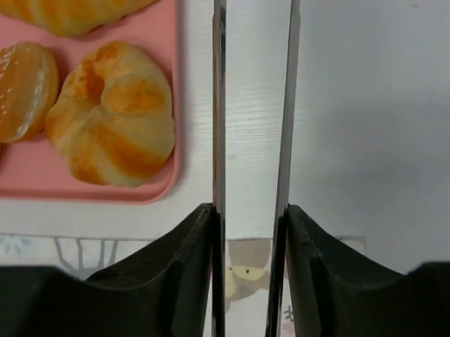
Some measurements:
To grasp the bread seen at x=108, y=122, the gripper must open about 9.9 centimeters.
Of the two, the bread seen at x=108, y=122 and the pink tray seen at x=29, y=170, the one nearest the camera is the bread.
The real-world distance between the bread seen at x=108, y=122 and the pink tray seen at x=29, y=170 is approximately 12.7 centimeters.
